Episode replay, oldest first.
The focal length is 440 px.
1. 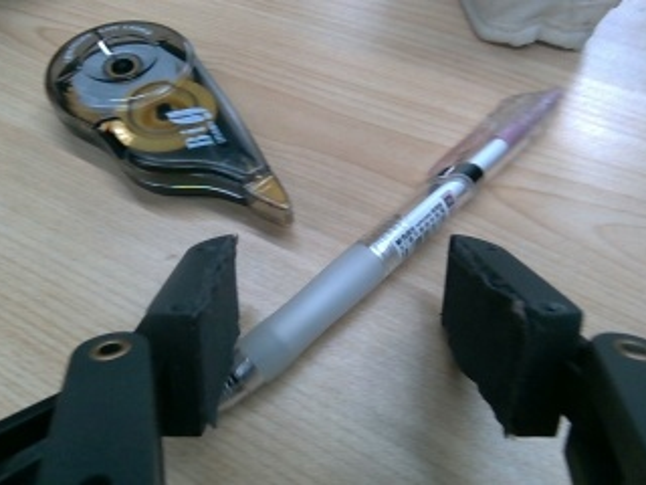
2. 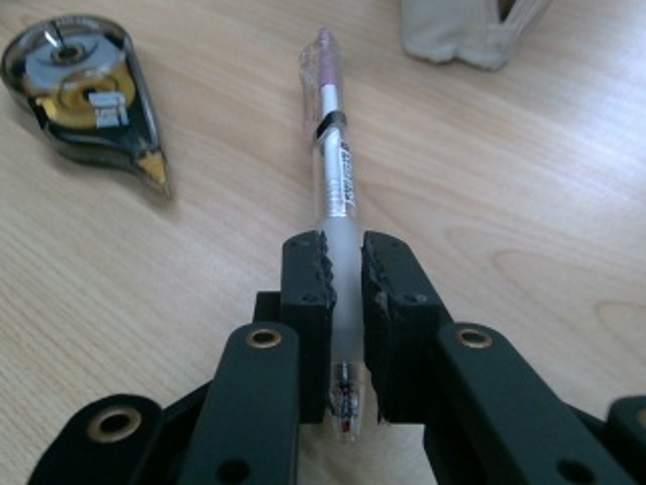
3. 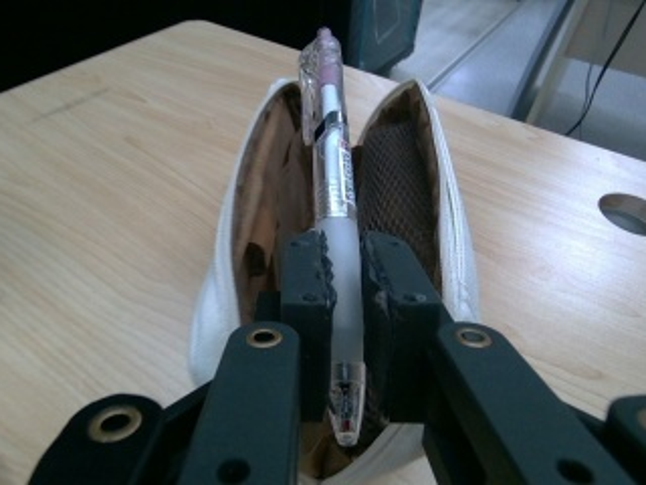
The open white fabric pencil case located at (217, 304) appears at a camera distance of 14 centimetres.
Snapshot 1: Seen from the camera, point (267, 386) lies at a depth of 10 centimetres.
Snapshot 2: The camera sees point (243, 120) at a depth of 16 centimetres.
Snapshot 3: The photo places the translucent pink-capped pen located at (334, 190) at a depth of 11 centimetres.
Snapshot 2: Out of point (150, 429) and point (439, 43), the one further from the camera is point (439, 43).
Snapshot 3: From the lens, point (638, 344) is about 26 centimetres away.
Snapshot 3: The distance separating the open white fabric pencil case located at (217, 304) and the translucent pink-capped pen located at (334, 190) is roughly 6 centimetres.
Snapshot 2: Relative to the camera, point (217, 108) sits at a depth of 17 centimetres.
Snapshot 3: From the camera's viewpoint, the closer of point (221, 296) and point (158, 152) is point (221, 296).
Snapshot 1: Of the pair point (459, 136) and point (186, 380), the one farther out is point (459, 136).
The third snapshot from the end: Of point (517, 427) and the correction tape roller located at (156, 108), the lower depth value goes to point (517, 427).
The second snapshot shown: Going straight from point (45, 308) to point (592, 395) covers 15 centimetres.
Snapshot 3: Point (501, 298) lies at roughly 28 centimetres from the camera.
